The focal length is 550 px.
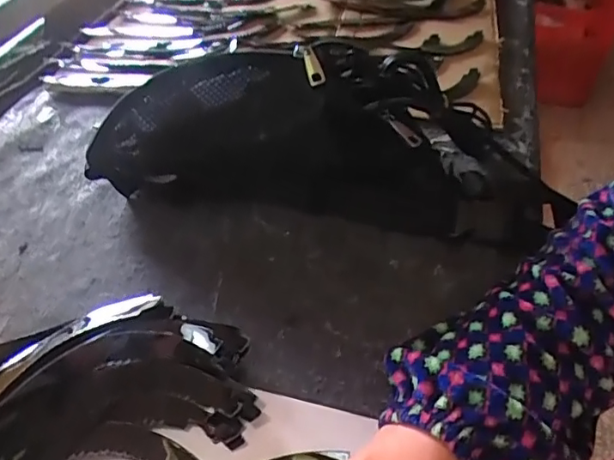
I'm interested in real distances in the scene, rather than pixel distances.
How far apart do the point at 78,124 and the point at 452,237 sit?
1.296ft

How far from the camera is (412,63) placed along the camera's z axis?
0.42 meters

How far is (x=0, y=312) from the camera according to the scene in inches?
15.61

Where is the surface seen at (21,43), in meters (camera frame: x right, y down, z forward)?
(-0.380, -0.249, 0.741)

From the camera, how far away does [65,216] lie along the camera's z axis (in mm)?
463

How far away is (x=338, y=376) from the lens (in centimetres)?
34.5

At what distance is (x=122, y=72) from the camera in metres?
0.63

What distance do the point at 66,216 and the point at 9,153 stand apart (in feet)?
0.44

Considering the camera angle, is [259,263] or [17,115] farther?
[17,115]

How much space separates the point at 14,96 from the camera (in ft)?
2.05

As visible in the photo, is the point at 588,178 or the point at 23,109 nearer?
the point at 23,109

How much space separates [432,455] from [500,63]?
455 mm

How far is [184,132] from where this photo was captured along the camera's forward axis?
48.4 centimetres

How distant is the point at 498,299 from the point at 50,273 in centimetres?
32.2

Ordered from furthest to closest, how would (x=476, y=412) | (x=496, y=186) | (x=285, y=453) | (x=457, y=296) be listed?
1. (x=496, y=186)
2. (x=457, y=296)
3. (x=285, y=453)
4. (x=476, y=412)

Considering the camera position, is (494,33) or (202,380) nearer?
(202,380)

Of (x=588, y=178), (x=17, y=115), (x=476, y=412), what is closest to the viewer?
(x=476, y=412)

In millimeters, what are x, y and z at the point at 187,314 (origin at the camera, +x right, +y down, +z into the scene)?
(-81, 58, 377)

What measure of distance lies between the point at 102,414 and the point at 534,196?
352 mm

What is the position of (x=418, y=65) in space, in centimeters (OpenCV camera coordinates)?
(8.7, -12.8, 42.5)

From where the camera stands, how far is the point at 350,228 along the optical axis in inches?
17.34

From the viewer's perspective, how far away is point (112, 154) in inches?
18.65

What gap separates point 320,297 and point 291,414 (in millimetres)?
90
